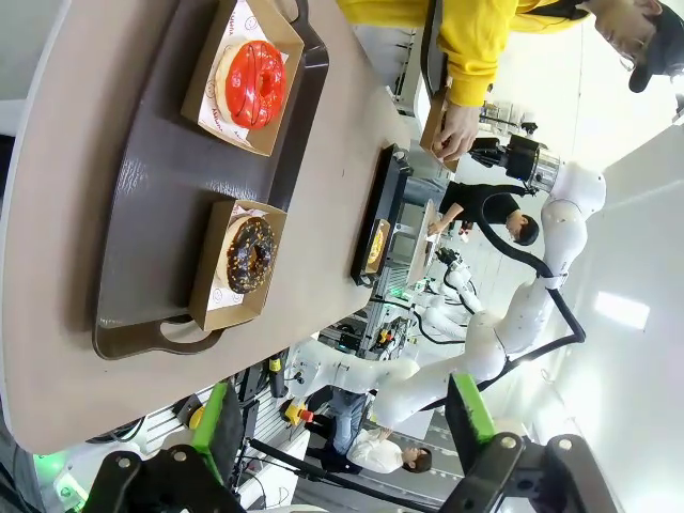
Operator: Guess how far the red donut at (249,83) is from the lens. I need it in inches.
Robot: 13.2 inches
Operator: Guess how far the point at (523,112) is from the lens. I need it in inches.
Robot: 162.3 inches
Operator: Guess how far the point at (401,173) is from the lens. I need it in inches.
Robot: 46.9 inches
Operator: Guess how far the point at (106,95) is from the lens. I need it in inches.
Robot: 9.3 inches
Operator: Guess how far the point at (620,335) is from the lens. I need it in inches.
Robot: 103.9 inches
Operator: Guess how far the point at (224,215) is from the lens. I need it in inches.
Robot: 14.8 inches
